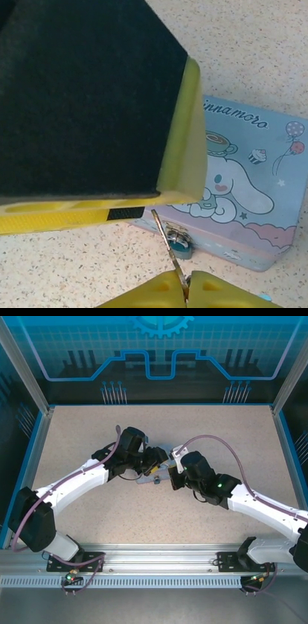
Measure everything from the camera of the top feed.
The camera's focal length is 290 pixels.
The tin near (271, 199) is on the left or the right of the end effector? Right.
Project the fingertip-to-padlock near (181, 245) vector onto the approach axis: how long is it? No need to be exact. Approx. 138 mm.
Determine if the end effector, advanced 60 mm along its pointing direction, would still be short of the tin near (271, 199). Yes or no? Yes.
